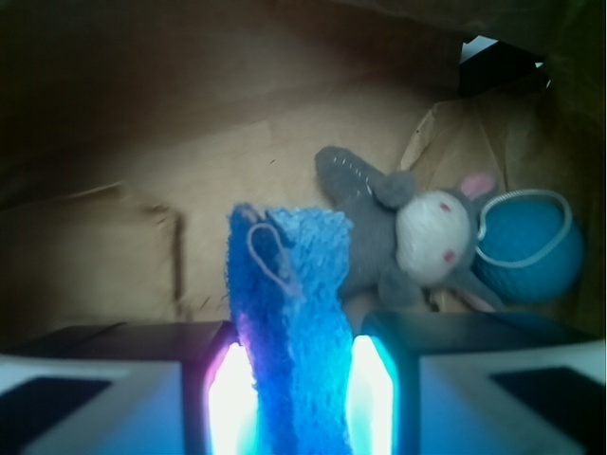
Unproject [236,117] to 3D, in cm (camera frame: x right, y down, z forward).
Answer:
(-2.3, -5.0, 13.6)

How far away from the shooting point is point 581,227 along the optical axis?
11.2 cm

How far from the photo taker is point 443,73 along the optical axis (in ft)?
0.45

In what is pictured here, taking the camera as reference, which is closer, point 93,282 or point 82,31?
point 82,31

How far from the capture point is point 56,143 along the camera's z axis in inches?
4.73

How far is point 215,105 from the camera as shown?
0.13 m

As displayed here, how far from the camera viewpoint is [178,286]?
12.7cm

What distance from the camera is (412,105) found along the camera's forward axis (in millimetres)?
141

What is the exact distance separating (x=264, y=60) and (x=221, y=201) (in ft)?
0.20

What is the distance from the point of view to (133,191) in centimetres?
13.1

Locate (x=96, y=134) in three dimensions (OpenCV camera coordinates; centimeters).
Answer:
(-7.9, -4.0, 12.4)

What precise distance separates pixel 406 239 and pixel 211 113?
9.5cm

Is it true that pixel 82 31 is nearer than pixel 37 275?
Yes

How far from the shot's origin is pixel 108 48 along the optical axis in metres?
0.10

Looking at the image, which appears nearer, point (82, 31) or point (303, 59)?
point (82, 31)

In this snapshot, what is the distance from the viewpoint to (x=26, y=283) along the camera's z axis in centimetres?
12.4

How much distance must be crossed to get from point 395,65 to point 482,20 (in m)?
0.05

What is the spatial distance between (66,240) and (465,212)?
154mm

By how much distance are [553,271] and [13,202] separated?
21.4cm

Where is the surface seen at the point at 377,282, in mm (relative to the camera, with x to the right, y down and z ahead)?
(31, 17, 108)

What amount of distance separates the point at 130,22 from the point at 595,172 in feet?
0.57
